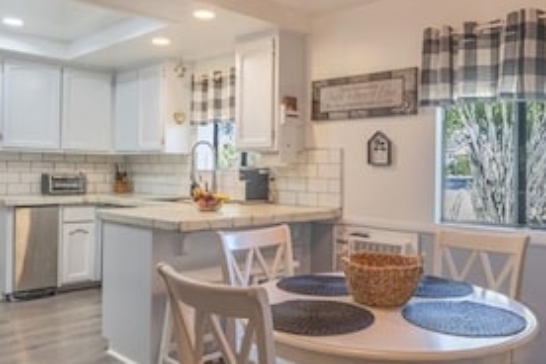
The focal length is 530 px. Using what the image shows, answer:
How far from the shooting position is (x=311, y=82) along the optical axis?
4.02 metres

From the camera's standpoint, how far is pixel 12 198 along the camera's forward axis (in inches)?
192

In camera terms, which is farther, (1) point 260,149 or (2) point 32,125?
(2) point 32,125

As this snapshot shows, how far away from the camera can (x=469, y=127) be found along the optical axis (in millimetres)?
3232

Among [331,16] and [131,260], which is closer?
[131,260]

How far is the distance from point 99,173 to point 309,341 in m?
4.89

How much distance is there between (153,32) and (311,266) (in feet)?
6.85

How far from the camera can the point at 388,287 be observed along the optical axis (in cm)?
176

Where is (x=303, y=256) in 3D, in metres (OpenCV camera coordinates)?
(0.24, 0.55, 3.91)

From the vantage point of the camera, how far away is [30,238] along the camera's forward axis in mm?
4710

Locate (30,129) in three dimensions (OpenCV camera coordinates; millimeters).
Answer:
(-2194, -478, 5043)

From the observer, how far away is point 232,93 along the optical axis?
4.60m

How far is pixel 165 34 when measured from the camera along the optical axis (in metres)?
4.05

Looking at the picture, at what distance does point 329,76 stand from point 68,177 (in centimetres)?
303

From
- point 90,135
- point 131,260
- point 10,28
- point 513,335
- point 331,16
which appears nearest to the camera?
point 513,335

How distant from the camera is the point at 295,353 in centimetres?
148

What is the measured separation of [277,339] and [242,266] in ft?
4.43

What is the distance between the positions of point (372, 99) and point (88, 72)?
3.14 metres

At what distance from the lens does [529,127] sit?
2979 mm

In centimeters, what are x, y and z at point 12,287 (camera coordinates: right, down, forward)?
(-216, 89, 462)

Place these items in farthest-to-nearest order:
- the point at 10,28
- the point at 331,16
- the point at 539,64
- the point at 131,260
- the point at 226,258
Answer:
the point at 10,28, the point at 331,16, the point at 131,260, the point at 539,64, the point at 226,258

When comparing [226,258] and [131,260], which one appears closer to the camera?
[226,258]

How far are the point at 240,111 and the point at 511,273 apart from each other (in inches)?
98.8
